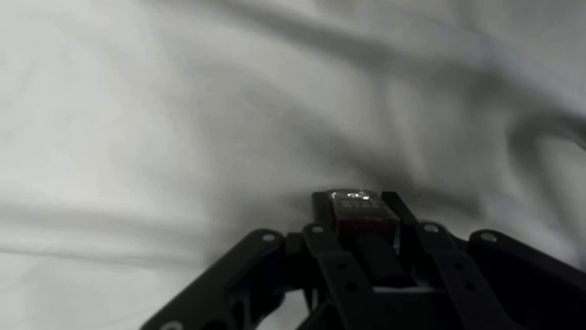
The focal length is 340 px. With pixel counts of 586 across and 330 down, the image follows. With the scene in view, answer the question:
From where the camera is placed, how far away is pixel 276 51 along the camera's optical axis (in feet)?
0.523

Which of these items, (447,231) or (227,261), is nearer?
(227,261)

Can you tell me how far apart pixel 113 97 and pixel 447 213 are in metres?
0.178

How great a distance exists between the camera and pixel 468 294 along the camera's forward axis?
0.085 meters

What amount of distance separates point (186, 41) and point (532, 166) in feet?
0.591

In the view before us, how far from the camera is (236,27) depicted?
15.8 centimetres

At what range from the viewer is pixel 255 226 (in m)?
0.177

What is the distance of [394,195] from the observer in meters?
0.161

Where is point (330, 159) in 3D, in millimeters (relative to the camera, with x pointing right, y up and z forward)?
(18, 4, 169)

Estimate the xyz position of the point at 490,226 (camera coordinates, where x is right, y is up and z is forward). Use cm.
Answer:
(10.1, -3.1, 17.4)

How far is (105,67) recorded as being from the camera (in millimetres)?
163

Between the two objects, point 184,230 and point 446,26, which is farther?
point 184,230

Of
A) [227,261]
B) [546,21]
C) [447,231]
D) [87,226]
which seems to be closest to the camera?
[227,261]

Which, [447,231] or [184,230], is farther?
[184,230]

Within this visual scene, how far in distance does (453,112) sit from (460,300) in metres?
0.107

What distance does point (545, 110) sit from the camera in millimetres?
162

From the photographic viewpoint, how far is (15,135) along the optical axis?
17.0 centimetres

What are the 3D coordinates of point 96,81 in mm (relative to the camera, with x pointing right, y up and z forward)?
(-97, 42, 164)

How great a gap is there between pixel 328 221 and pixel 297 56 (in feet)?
0.259

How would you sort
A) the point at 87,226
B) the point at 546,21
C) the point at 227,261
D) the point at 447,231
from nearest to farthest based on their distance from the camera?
the point at 227,261
the point at 447,231
the point at 546,21
the point at 87,226

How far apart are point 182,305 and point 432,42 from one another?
0.151m

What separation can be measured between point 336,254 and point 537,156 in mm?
129

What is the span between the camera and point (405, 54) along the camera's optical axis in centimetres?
15.9
